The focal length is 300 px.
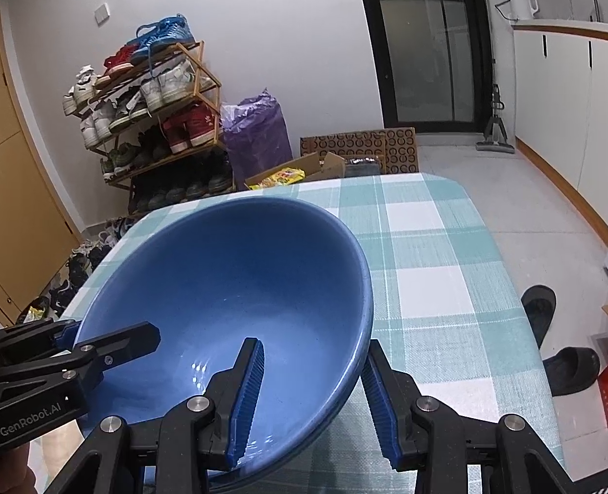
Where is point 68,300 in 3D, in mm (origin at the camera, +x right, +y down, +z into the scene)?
(-1179, 233, 1140)

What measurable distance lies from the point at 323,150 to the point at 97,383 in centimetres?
122.9

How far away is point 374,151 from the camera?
1188 mm

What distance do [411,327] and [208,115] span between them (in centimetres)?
110.9

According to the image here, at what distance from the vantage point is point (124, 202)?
170.6cm

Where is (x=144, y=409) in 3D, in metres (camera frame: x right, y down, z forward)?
(-0.093, 0.090, 0.136)

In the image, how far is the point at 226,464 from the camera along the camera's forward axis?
5.8 cm

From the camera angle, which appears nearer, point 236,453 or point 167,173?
point 236,453

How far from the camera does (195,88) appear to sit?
97.3 cm

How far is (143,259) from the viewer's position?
0.584 ft

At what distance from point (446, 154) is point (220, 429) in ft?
6.275

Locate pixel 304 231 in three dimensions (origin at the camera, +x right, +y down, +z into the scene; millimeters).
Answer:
(0, -8, 167)

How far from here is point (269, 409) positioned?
0.139 metres

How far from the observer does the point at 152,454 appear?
0.185 feet

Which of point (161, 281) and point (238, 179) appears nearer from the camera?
point (161, 281)

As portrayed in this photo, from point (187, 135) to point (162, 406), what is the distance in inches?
45.33

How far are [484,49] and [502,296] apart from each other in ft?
6.115

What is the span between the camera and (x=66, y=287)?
4.006 ft

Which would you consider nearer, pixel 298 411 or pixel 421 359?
pixel 298 411

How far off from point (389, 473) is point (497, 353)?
142 mm

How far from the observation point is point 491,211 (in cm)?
111.2

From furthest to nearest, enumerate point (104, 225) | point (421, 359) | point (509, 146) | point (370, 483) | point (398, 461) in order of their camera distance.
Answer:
point (104, 225)
point (509, 146)
point (421, 359)
point (370, 483)
point (398, 461)

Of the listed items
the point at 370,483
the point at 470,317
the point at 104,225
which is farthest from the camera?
the point at 104,225
